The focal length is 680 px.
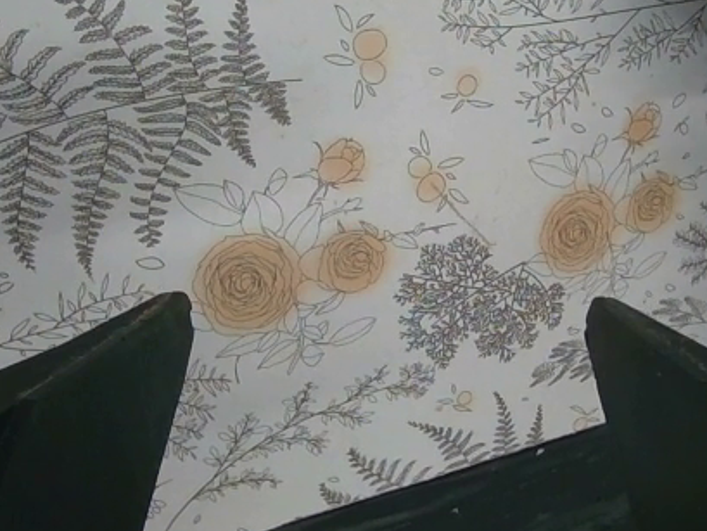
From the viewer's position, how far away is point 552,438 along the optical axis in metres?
0.34

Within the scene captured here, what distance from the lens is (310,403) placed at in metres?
0.28

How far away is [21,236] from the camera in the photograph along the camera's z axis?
0.23m

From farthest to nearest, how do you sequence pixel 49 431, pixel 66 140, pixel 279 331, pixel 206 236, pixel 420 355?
1. pixel 420 355
2. pixel 279 331
3. pixel 206 236
4. pixel 66 140
5. pixel 49 431

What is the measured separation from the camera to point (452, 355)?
299mm

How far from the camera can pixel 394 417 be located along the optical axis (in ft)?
0.98

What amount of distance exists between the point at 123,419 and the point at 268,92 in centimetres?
14.6

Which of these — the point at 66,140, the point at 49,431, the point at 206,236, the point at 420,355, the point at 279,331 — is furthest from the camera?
the point at 420,355

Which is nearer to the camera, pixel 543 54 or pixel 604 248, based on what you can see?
pixel 543 54

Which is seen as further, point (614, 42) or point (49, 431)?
point (614, 42)

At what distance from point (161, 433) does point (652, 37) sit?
252 mm

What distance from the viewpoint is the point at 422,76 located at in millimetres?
251

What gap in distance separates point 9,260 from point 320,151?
0.362 feet

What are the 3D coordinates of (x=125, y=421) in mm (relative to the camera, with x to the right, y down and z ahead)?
(-38, 26, 118)

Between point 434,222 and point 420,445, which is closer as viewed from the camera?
point 434,222

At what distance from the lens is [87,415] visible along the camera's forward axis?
10.5 cm

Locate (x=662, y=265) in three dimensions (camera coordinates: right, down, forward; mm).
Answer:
(151, 0, 321)

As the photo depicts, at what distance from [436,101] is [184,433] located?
0.528 feet

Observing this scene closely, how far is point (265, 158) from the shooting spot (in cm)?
24.3

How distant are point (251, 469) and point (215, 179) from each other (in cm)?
12.3

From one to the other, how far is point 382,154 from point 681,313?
0.19 meters

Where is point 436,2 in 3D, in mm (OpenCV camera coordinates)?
(31, -97, 243)

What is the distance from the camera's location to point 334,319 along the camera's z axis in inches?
10.78
